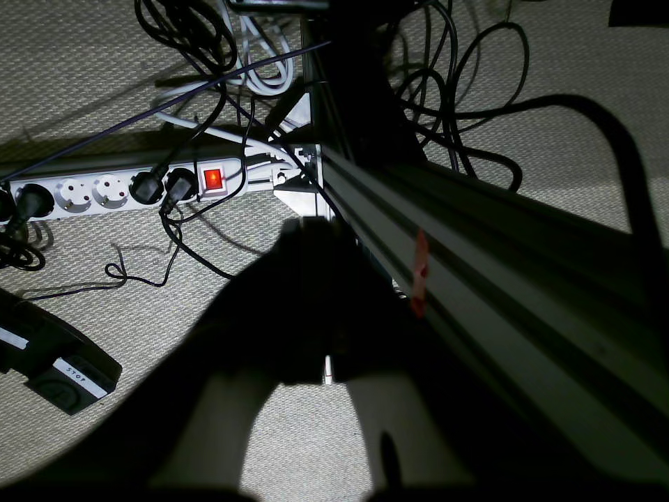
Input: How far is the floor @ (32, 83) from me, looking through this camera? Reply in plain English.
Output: In camera coordinates, the floor @ (32, 83) has a depth of 47.4 cm.
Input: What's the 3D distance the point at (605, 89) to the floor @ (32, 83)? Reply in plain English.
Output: Measured point to point, the point at (605, 89) and the floor @ (32, 83) are 86.6 cm apart.
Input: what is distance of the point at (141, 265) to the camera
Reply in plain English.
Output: In this image, the depth of the point at (141, 265) is roughly 59.8 cm.
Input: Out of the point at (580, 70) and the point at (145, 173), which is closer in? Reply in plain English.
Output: From the camera's viewpoint, the closer of the point at (580, 70) and the point at (145, 173) is the point at (145, 173).
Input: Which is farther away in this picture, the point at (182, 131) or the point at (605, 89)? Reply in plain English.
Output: Comparing the point at (605, 89) and the point at (182, 131), the more distant object is the point at (605, 89).
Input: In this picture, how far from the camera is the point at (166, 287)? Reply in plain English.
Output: The point at (166, 287) is at a depth of 62.2 cm.
